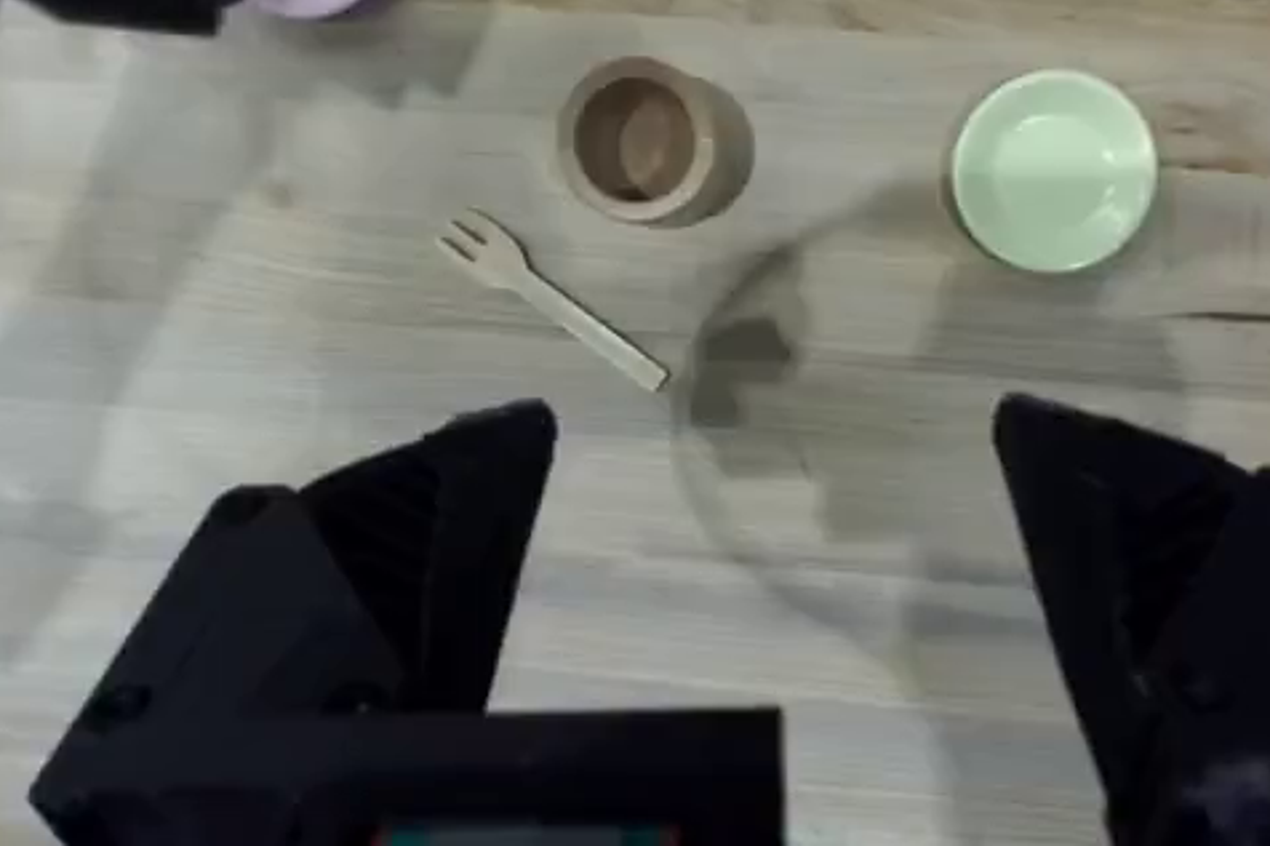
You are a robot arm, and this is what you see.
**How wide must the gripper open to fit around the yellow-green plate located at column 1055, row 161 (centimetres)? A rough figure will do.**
about 8 cm

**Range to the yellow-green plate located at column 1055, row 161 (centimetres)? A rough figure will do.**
about 39 cm

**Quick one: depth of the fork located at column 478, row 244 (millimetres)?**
about 414 mm

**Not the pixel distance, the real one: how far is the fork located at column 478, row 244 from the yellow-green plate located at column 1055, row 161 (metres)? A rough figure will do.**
about 0.24 m

